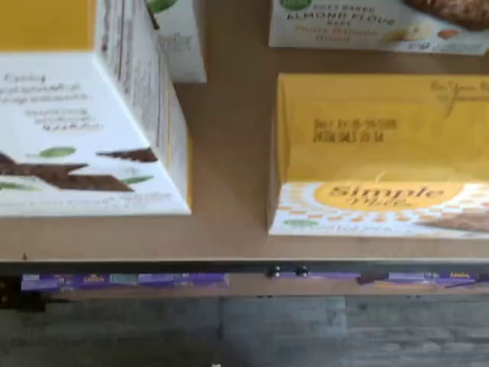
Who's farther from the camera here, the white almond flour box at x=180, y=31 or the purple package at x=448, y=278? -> Of the white almond flour box at x=180, y=31 and the purple package at x=448, y=278, the more remote from the camera is the purple package.
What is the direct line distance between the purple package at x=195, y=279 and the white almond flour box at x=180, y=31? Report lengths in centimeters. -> The purple package at x=195, y=279 and the white almond flour box at x=180, y=31 are 53.2 centimeters apart.
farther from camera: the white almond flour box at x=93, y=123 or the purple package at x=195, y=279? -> Of the pair the white almond flour box at x=93, y=123 and the purple package at x=195, y=279, the one farther out is the purple package.
